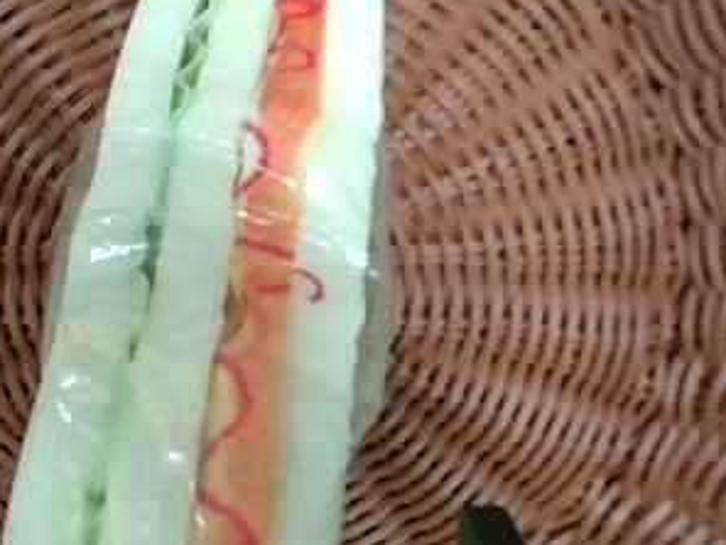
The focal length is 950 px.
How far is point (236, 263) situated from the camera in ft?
0.502

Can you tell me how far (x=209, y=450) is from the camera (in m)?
0.138

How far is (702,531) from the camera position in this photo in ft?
0.784

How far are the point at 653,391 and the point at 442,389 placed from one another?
54mm

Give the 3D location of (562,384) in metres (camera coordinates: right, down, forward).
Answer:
(0.050, 0.028, 0.253)

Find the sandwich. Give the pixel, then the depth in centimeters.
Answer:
(199, 354), 14.5 centimeters

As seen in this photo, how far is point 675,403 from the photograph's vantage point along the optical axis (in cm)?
25.2

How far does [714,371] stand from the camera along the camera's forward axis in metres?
0.245

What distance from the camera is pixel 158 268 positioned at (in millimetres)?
150

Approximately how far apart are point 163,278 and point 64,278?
0.016 metres

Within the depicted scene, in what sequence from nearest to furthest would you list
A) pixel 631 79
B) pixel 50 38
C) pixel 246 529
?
1. pixel 246 529
2. pixel 50 38
3. pixel 631 79

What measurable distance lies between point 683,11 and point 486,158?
0.176ft

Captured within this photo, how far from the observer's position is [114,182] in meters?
0.157

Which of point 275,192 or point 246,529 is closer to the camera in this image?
point 246,529

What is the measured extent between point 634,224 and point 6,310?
0.158 m

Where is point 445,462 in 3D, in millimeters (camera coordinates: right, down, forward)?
(21, 49, 256)

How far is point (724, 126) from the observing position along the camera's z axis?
0.741 ft

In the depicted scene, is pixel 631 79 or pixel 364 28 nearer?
pixel 364 28
